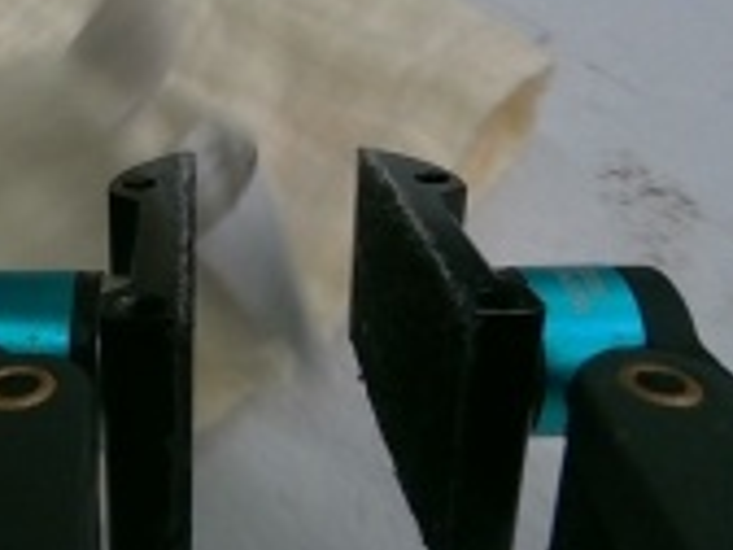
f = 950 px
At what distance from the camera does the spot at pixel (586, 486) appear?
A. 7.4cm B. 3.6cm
A
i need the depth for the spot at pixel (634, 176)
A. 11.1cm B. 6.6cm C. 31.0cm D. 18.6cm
D
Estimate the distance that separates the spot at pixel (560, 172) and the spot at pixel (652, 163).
1.8cm
